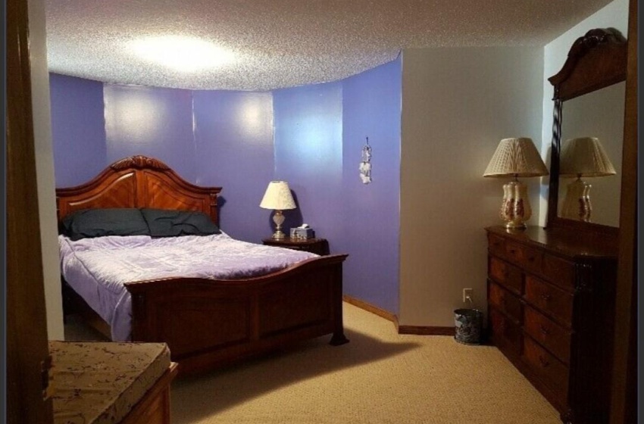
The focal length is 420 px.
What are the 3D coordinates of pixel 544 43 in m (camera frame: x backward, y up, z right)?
(-3.16, 1.26, 1.66)

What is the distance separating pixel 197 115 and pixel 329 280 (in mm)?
2705

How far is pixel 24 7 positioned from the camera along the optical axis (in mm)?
620

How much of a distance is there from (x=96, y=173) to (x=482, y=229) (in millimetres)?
3677

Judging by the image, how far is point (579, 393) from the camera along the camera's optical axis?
204 centimetres

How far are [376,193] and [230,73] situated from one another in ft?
5.92

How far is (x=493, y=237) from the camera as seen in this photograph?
3086 mm

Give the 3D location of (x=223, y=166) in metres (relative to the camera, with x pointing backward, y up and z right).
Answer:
(-4.85, 0.53, -1.14)

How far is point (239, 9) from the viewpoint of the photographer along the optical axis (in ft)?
8.27

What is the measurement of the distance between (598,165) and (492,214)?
2.91ft

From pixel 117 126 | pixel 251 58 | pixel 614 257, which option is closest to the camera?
pixel 614 257

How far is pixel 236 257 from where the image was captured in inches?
125

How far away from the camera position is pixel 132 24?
109 inches

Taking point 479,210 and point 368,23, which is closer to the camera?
point 368,23

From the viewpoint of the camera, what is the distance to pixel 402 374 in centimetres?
269

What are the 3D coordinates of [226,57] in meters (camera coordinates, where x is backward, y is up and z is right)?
(-3.54, 1.29, -0.80)

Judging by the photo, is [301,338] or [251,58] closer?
[301,338]

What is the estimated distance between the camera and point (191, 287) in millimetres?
2436

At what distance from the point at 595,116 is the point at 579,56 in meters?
0.42

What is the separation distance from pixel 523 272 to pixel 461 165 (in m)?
1.03

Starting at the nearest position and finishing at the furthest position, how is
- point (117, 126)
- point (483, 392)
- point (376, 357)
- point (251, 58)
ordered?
point (483, 392)
point (376, 357)
point (251, 58)
point (117, 126)

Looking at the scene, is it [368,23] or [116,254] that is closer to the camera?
[368,23]

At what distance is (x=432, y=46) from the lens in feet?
10.6
